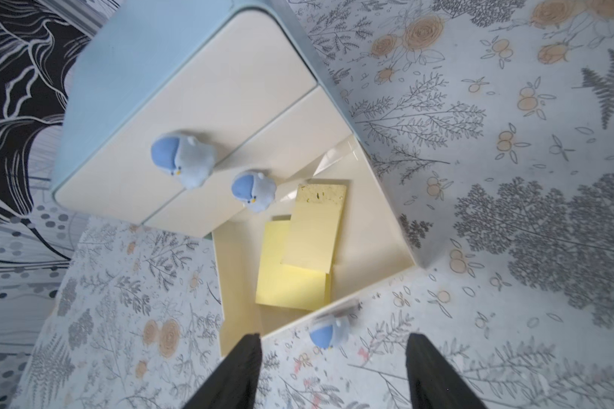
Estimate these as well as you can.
Input: Compared with the jaws, is the bottom drawer seen at [372, 253] on the left or the right?
Output: right
Input: Tool tip moves 0.06 m along its heading. Still short of the bottom drawer seen at [372, 253] afterwards? (yes/no)
Output: yes
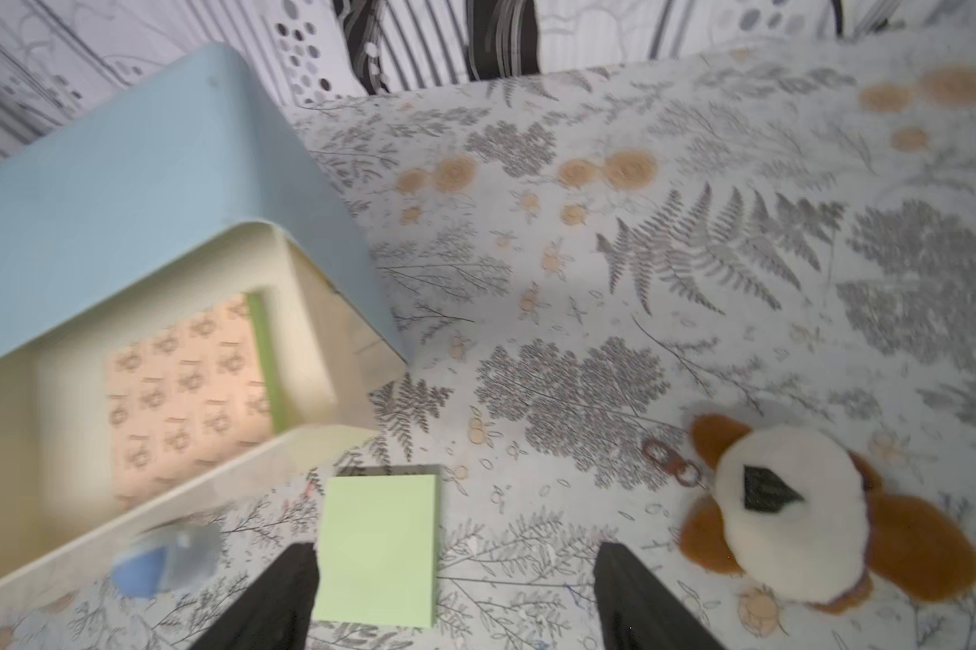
Input: Compared with the jaws, is the light green sticky note seen at [378, 526] on the left or the right?
Output: left
Input: Tool tip moves 0.068 m along its heading. Still short of the brown plush seen at [910, 534] afterwards? (yes/no)
Output: no
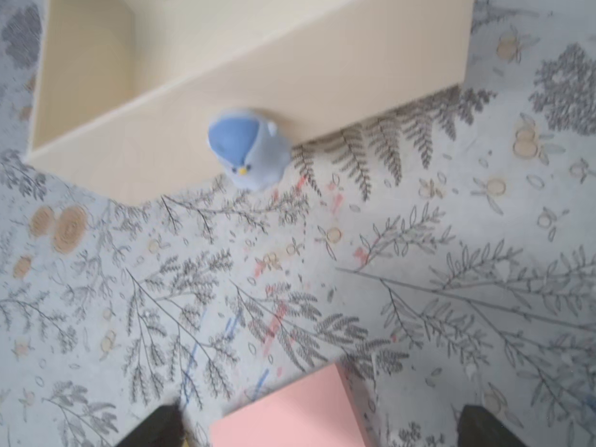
Input: Tool tip moves 0.02 m along its heading. Still short of the drawer seen at [316, 39] afterwards? (yes/no)
Output: yes
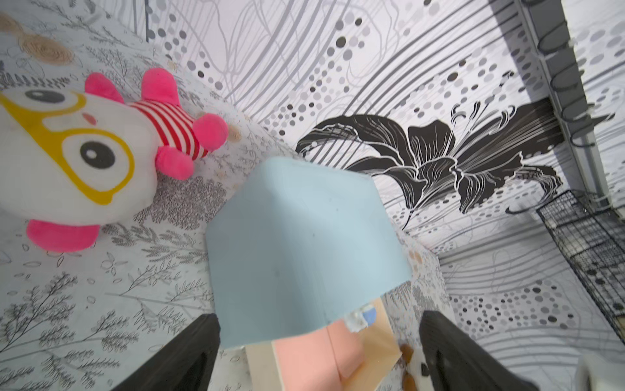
Input: Tool tip moves 0.05 m along its heading. Still short of the plush toy seen at [85, 148] afterwards? (yes/no)
Output: yes
